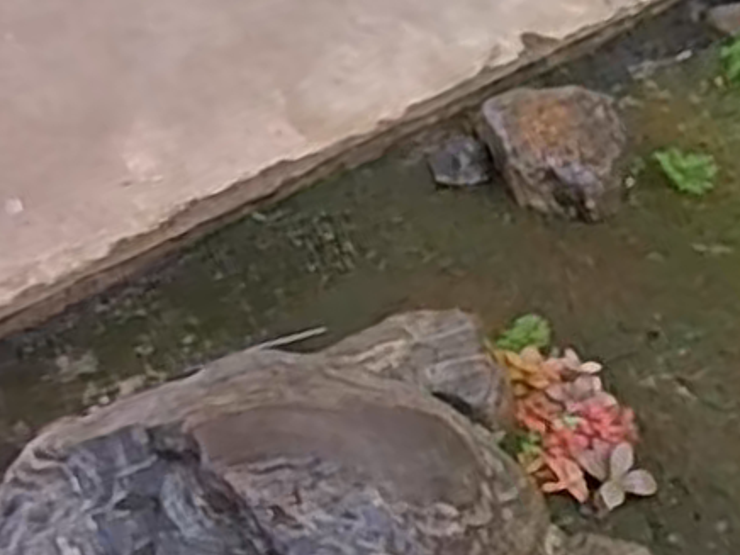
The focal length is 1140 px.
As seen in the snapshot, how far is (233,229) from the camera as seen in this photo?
5.035ft

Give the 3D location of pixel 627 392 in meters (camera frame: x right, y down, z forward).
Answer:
(0.306, 0.138, 1.403)

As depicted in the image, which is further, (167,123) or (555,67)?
(555,67)

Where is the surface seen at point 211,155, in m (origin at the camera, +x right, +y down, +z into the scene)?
(-0.222, -0.171, 1.580)

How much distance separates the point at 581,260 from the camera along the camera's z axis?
1.552 meters

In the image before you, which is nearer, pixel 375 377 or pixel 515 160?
pixel 375 377

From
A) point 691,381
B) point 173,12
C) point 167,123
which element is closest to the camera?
point 691,381

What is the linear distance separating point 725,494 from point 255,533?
22.07 inches

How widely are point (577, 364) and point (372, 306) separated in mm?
266

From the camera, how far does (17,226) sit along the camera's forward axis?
4.698 feet

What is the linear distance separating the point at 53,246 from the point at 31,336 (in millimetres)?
127

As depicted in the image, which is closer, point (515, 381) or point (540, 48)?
point (515, 381)

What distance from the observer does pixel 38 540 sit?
42.99 inches

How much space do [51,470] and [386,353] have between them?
15.95 inches

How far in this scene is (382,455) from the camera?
3.652 feet

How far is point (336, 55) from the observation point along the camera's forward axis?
176.0 centimetres

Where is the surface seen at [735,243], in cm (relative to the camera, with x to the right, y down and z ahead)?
(48.2, -4.5, 156.5)

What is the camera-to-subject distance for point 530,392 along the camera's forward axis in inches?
52.77

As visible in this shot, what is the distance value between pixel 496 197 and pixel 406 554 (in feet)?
2.269

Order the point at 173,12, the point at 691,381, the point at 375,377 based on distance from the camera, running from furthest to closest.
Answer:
1. the point at 173,12
2. the point at 691,381
3. the point at 375,377

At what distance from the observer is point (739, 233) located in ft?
5.173

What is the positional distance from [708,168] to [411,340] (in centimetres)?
56.0

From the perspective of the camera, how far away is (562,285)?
1.526 meters
